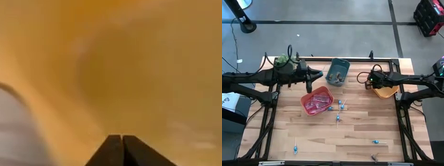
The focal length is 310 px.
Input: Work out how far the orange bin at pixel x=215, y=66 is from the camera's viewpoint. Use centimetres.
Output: about 15.8 centimeters
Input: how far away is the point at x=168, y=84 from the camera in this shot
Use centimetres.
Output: about 15.8 centimeters
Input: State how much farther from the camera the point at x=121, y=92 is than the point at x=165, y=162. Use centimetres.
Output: about 7.5 centimeters
